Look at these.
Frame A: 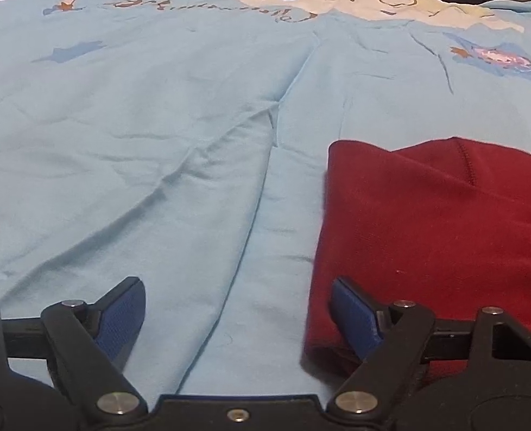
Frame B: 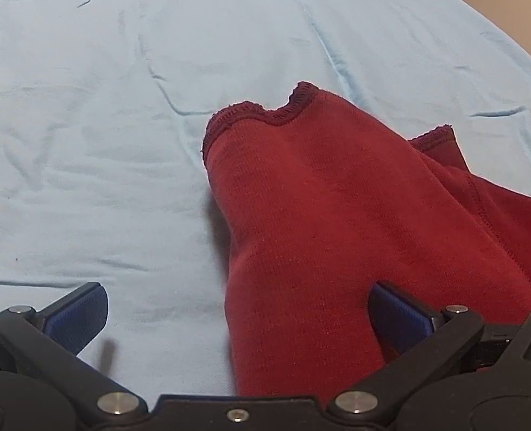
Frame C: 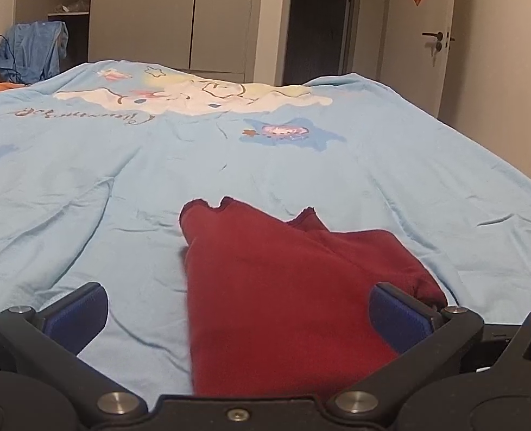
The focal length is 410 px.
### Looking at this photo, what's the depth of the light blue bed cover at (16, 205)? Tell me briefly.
Roughly 48.4cm from the viewpoint.

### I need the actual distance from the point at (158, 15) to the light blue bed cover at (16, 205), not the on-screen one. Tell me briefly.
Straight line: 268.7cm.

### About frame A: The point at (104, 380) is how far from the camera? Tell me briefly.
The depth is 6.7cm.

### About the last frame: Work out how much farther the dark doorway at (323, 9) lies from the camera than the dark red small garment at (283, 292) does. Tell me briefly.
379.8cm more distance.

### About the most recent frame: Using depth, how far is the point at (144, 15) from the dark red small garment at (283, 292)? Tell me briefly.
approx 295.3cm

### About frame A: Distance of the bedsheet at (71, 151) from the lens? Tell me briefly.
About 23.9cm.

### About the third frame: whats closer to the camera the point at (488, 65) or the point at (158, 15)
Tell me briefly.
Going with the point at (488, 65).

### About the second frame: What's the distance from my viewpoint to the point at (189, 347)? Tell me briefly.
The camera is 16.8cm from the point at (189, 347).

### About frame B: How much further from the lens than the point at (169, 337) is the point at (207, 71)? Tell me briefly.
Depth difference is 16.3cm.

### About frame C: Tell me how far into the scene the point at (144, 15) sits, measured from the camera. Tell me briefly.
It's about 268.4cm away.

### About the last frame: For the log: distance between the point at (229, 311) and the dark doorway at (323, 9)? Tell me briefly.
I get 455.1cm.

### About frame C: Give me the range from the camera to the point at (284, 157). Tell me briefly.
82.2cm or so.

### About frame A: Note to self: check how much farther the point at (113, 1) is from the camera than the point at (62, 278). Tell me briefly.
That's about 56.6cm.

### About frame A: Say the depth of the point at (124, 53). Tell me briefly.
Approximately 43.8cm.

